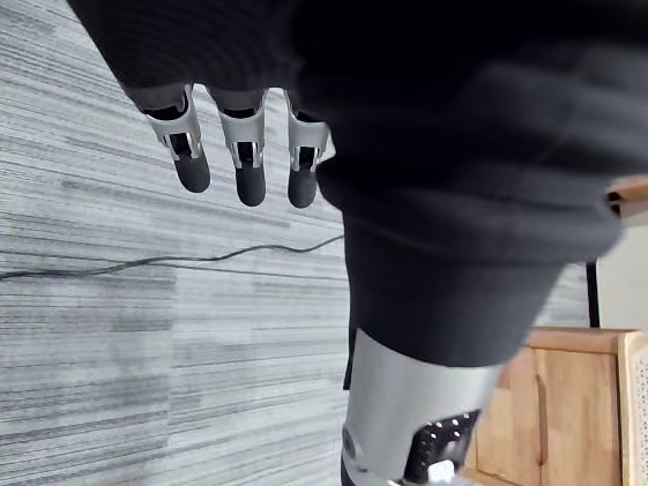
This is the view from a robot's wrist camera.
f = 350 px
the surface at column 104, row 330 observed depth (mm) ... 497
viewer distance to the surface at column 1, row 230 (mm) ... 432
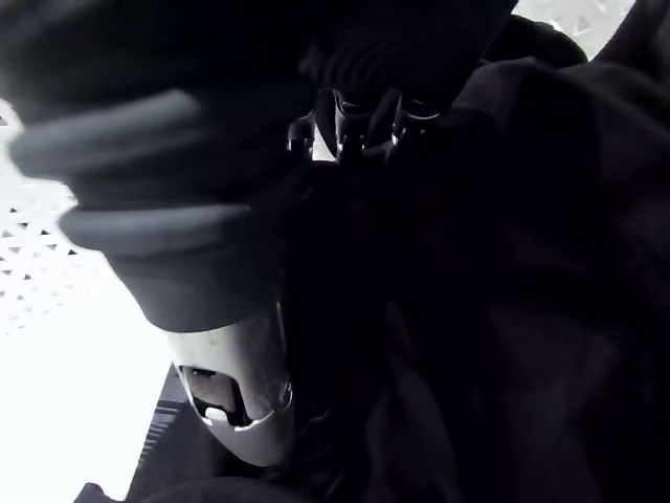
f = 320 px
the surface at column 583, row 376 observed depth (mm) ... 95
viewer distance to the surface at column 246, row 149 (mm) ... 47
